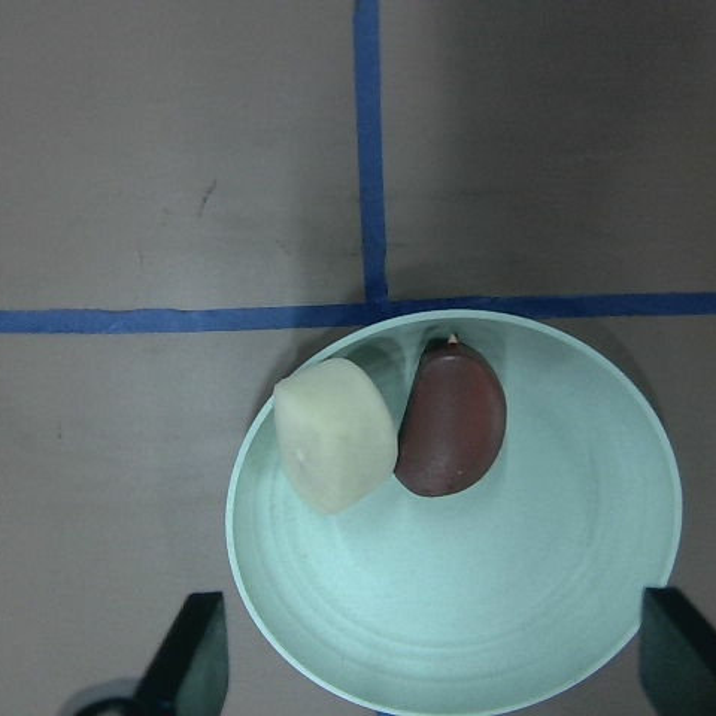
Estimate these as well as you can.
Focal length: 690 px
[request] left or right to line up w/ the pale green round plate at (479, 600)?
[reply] Right
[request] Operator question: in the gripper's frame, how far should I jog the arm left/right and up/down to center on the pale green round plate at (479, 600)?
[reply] Right by 3.7 cm, then down by 8.0 cm
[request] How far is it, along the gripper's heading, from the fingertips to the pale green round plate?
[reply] 17.2 cm
